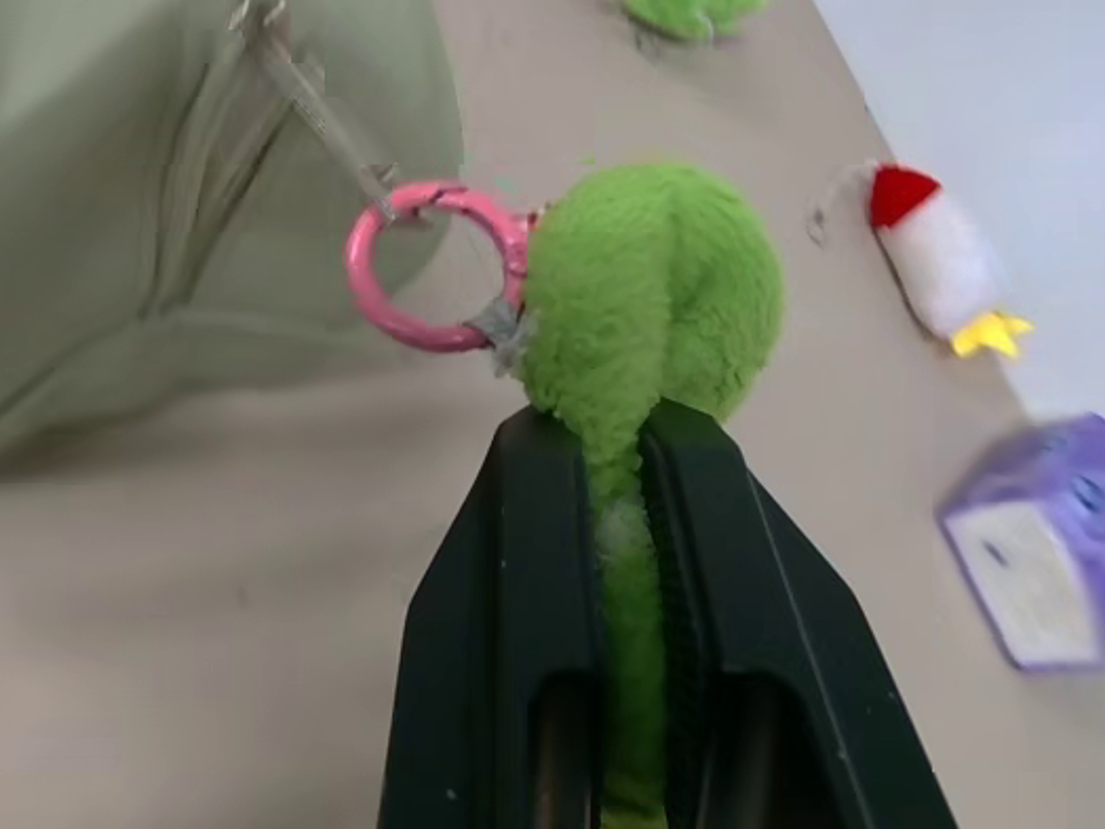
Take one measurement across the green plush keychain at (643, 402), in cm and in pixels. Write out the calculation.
True size: about 6.0 cm
Edges: (607, 764), (667, 163)
Size in the image = sqrt((667 - 607)^2 + (764 - 163)^2) = 604 px
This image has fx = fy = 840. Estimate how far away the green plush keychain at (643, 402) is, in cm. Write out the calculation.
Distance = focal length * true size / size in the image = 840 * 6.0 / 604 = 8.3 cm
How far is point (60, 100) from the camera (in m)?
0.112
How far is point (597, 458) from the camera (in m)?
0.083
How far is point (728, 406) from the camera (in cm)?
9.6
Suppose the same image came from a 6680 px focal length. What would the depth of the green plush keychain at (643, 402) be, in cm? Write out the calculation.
Distance = focal length * true size / size in the image = 6680 * 6.0 / 604 = 66.4 cm
